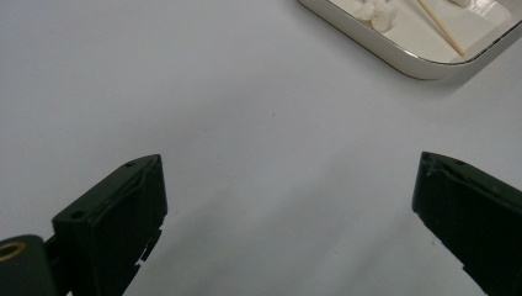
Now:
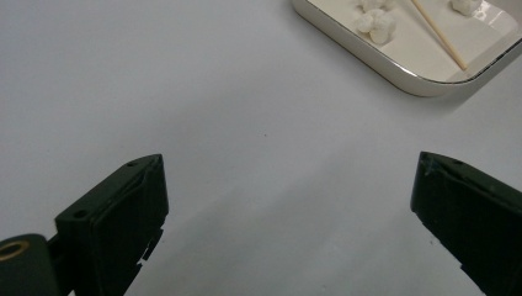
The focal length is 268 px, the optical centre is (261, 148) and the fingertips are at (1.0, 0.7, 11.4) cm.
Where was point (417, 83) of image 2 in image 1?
[419, 65]
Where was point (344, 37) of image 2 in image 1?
[347, 24]
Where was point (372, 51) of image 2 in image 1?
[374, 35]
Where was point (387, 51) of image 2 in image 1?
[389, 36]
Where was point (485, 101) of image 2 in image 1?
[484, 83]
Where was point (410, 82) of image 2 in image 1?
[412, 64]
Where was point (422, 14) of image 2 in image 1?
[421, 4]
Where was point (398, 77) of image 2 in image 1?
[400, 60]
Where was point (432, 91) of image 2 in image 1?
[434, 73]
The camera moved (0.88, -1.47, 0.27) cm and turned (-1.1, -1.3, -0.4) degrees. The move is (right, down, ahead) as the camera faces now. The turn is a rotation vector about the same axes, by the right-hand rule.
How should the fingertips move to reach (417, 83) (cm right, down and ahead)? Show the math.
In image 1: (419, 65)
Lens distortion: small
Corrected for the turn = (419, 65) rotated by (1.1, 1.3, 0.4) degrees = (429, 59)
Parallax in y = 59 − 83 = -24 px
Pixels from centre = 59 − 148 = -89 px
Depth = (focal length × move down − pixels from centre × move ahead) ÷ parallax = (268 × (-1.47) − (-89) × 0.27) ÷ (-24) = (-393.96 − (-24.03)) ÷ (-24) = -369.93 ÷ (-24) = 15.4 cm
Right of the camera ≈ 9.1 cm
Down from the camera ≈ -3.8 cm
From the fingertips = (right, down, depth) − fingertips = (9.1, -3.8, 15.4) − (1.0, 0.7, 11.4) = (8.1, -4.5, 4.0) cm
If I closed now, would that point be between the fingertips? no
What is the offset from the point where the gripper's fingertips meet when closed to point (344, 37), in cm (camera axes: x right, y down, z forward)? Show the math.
In image 1: (347, 24)
Lens distortion: small
Corrected for the turn = (347, 24) rotated by (1.1, 1.3, 0.4) degrees = (355, 17)
Parallax in y = 17 − 37 = -20 px
Pixels from centre = 17 − 148 = -131 px
Depth = (focal length × move down − pixels from centre × move ahead) ÷ parallax = (268 × (-1.47) − (-131) × 0.27) ÷ (-20) = (-393.96 − (-35.37)) ÷ (-20) = -358.59 ÷ (-20) = 17.9 cm
Right of the camera = (x − centre x) × depth ÷ focal length = (344 − 261) × 17.9 ÷ 268 = 5.5 cm
Down from the camera = (y − centre y) × depth ÷ focal length = (37 − 148) × 17.9 ÷ 268 = -7.4 cm
From the fingertips = (right, down, depth) − fingertips = (5.5, -7.4, 17.9) − (1.0, 0.7, 11.4) = (4.5, -8.1, 6.5) cm
If I closed now, would that point be between the fingertips? no
